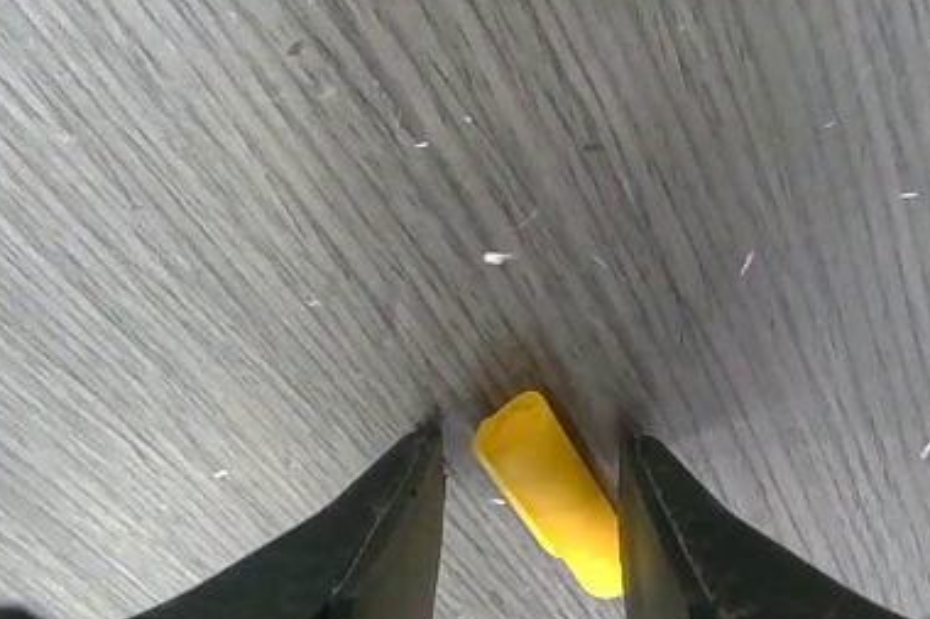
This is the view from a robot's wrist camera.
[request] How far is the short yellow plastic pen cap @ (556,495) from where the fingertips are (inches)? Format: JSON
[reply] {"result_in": 0.3}
